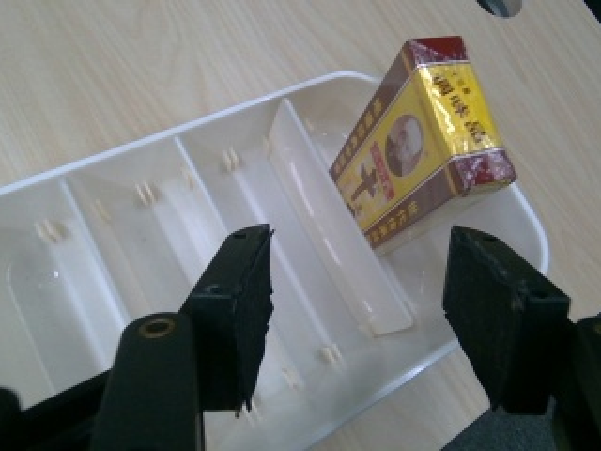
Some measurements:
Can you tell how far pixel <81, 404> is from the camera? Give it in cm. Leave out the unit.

6.4

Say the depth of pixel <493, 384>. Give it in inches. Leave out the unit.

3.0

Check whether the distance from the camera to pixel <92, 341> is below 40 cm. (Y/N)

Y

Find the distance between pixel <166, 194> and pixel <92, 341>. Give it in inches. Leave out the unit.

3.3

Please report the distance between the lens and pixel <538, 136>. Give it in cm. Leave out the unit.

30.2

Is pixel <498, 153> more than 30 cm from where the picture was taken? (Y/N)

N

